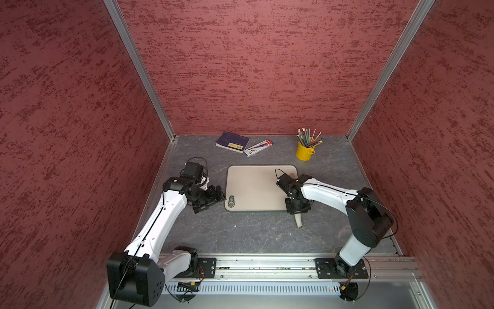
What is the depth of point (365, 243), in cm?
48.7
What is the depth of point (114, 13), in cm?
72.7
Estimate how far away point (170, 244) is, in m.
0.816
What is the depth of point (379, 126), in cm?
100.1
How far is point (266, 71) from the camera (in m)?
0.926
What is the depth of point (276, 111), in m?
1.125
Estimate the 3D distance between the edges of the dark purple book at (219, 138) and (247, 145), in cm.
18.9
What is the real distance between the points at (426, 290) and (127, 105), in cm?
144.0
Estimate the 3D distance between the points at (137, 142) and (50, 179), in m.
0.416
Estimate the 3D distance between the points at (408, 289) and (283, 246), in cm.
49.5
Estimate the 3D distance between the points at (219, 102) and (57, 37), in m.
0.654
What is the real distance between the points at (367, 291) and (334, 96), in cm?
90.1
